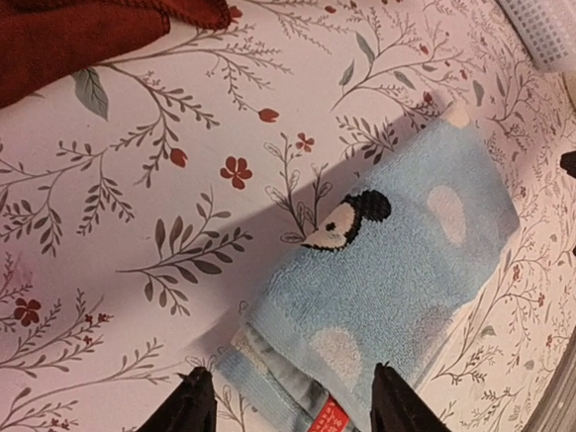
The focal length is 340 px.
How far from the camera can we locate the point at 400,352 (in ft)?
0.59

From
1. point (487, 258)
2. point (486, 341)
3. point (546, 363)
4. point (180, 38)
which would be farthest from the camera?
point (546, 363)

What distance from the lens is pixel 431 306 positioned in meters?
0.20

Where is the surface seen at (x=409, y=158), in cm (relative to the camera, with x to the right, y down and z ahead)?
(7.5, -3.5, 19.8)

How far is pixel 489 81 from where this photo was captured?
0.984 feet

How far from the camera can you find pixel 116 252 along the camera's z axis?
0.470 ft

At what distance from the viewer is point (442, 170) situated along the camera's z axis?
0.700ft

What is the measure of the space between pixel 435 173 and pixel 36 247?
235mm

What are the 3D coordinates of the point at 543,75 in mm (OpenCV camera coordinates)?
(401, -220, 392)

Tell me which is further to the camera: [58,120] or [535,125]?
[535,125]

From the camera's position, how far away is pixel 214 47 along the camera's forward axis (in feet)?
0.58

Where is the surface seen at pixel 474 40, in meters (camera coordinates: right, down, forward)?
(0.209, -0.198, 0.304)

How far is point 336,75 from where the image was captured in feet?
0.69

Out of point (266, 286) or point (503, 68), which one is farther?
point (503, 68)

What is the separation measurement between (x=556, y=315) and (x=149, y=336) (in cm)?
43.2

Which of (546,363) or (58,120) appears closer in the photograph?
(58,120)

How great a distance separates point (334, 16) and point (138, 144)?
0.17m

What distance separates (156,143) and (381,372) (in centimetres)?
14.1

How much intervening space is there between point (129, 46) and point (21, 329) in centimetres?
15.2

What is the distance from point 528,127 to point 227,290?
0.39m

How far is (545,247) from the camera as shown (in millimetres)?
307

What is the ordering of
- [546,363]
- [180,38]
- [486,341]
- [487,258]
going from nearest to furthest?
1. [180,38]
2. [487,258]
3. [486,341]
4. [546,363]

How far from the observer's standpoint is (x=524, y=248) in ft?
0.93
